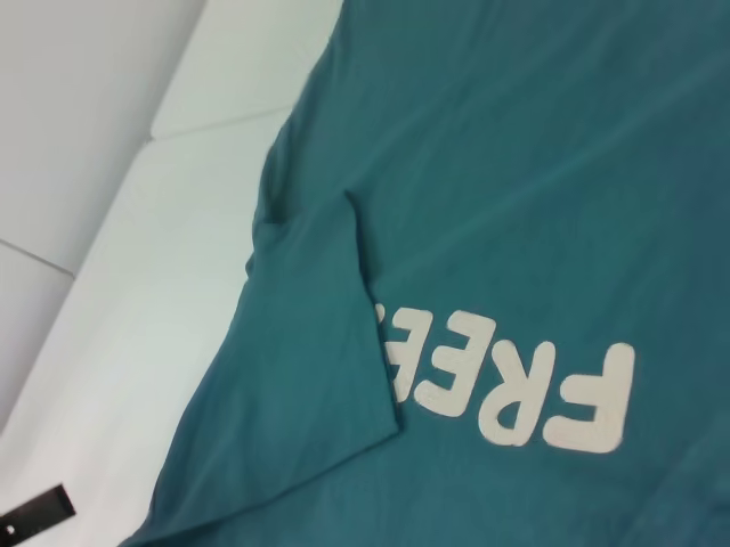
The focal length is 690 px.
Length of the straight line joining the shirt at 514,172 and point 378,388, in cm? No need to be exact.
Answer:
14 centimetres.
Measure point 392,459 to point 257,385, straight line. Use cm. No need to be exact.
Answer:
14 centimetres.
Depth to the shirt at 514,172, please. Use cm. No need to be exact.
Answer:
37 centimetres.
Which is nearest the camera out of point 378,388 and point 257,385?
Answer:
Point 378,388.
How far does the camera sit from point 116,437, in cm? No need to be exact.
Answer:
56 centimetres.
Tell me which of point 485,22 and point 415,488 sits nearer to the lens.
Answer:
Point 415,488.
